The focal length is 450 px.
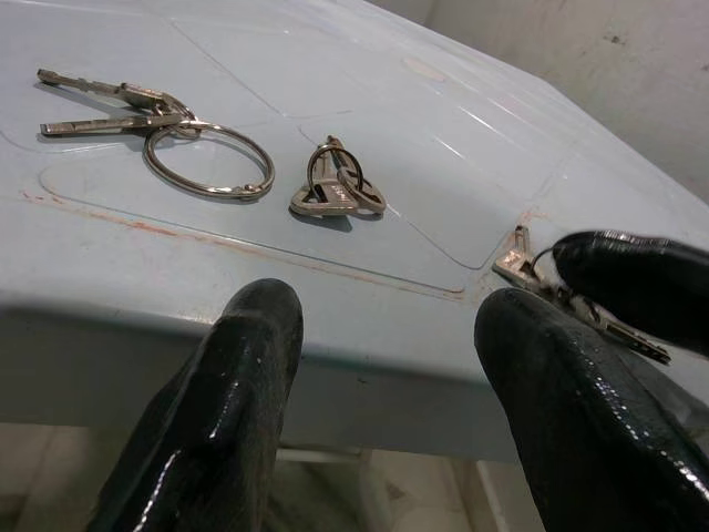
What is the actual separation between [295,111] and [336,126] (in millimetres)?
21

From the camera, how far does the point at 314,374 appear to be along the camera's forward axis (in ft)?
0.363

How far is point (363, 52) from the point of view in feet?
1.290

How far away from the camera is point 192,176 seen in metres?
0.143

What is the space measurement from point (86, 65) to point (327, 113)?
0.108 meters

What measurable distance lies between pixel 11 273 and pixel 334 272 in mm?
78

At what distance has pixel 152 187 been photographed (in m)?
0.132

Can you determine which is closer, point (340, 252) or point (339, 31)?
point (340, 252)

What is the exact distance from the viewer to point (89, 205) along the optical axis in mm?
116

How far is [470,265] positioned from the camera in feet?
0.562

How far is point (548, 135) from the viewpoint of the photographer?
447 millimetres

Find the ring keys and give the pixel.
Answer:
[206, 154]

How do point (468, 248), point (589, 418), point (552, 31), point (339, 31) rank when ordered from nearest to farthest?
point (589, 418) < point (468, 248) < point (339, 31) < point (552, 31)

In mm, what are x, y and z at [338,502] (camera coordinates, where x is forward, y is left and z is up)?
(827, 45, -441)

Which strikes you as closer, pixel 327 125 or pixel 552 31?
pixel 327 125

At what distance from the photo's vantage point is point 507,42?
1103 millimetres

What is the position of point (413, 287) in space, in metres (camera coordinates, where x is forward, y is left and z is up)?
(0.146, -0.017, -0.007)

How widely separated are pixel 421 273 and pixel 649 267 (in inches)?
2.94
